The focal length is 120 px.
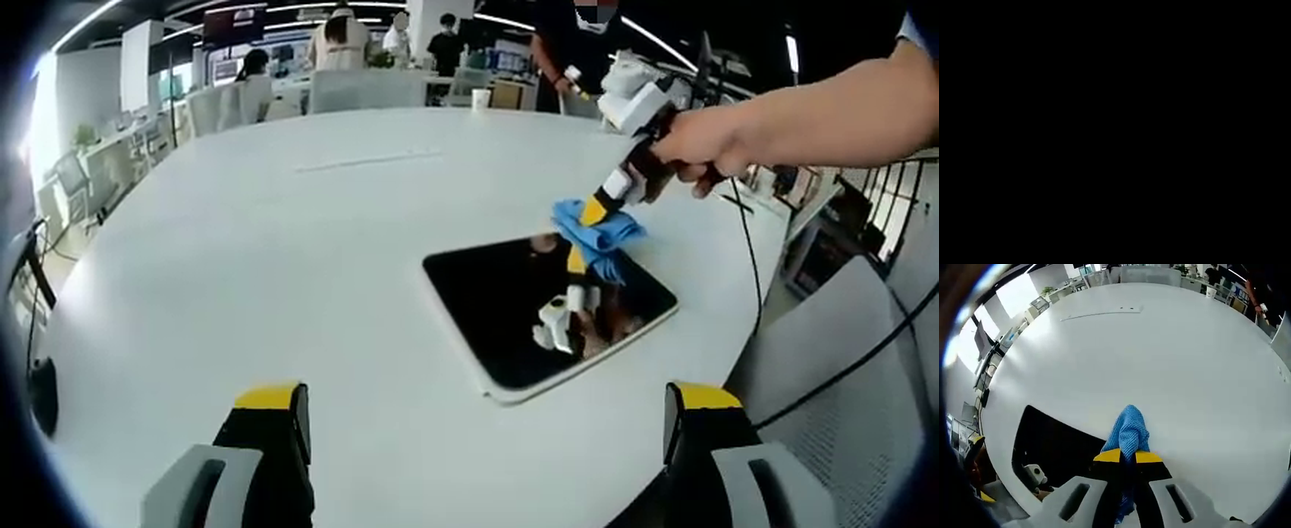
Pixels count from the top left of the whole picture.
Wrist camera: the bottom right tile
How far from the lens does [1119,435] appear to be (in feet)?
0.35

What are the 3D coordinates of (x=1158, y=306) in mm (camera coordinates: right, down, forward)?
(122, -295, 274)

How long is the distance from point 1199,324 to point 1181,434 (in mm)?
304

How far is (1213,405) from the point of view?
133 mm

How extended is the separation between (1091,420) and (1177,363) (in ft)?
0.52

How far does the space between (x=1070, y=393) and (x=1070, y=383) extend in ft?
0.07

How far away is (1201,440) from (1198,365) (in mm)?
125

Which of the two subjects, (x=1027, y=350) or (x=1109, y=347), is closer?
(x=1109, y=347)

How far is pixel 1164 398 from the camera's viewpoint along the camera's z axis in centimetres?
15.0

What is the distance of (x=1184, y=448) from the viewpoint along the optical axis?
11.9 cm

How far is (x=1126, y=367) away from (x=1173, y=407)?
3.65 inches

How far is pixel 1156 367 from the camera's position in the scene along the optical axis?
172mm

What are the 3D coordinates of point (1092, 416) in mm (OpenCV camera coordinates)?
(-39, 25, 153)

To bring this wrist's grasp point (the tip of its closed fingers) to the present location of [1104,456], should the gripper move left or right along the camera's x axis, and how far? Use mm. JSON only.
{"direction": "left", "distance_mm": 24}

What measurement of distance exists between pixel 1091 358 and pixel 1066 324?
0.23 meters

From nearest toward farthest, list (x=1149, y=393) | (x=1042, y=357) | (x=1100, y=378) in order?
1. (x=1149, y=393)
2. (x=1100, y=378)
3. (x=1042, y=357)

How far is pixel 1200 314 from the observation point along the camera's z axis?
24.7cm

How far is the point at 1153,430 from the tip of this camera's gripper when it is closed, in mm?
33

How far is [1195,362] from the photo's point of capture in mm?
168

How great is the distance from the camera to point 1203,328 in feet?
0.69

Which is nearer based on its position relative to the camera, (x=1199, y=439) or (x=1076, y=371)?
(x=1199, y=439)

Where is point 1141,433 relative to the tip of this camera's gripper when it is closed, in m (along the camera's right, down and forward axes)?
(0.008, -0.022, -0.023)

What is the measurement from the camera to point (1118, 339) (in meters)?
0.21

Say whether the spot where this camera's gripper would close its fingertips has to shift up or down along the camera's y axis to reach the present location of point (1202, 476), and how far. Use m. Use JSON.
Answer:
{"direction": "down", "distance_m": 0.048}

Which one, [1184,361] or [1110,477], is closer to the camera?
[1110,477]

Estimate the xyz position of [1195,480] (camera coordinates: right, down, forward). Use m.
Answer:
(0.096, 0.106, 0.097)

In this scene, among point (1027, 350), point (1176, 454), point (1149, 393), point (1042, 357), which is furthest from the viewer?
point (1027, 350)
